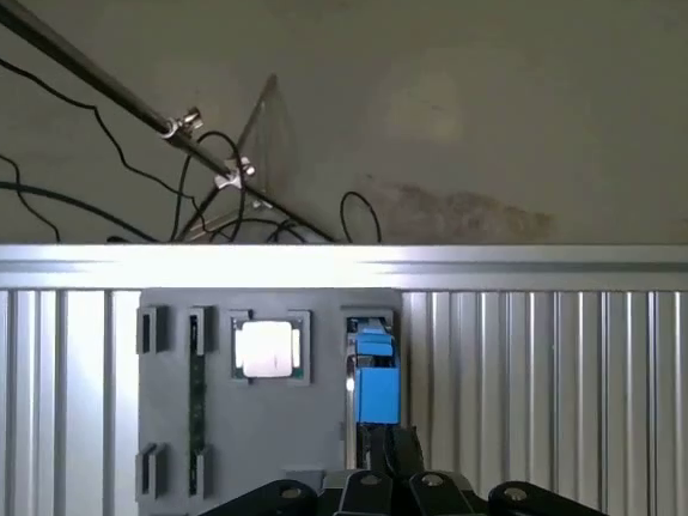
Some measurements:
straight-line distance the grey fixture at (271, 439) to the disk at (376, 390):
7.3 inches
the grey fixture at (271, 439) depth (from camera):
14.5 inches
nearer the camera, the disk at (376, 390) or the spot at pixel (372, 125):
the disk at (376, 390)
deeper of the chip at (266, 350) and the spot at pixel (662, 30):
the spot at pixel (662, 30)
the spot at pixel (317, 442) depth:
14.5 inches
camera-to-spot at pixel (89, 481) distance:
14.8 inches
